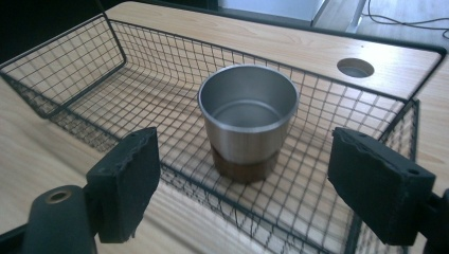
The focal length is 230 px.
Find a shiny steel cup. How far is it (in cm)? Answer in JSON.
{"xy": [248, 96], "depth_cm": 22.4}
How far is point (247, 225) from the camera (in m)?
0.197
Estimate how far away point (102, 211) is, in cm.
6.5
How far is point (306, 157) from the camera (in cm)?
23.8
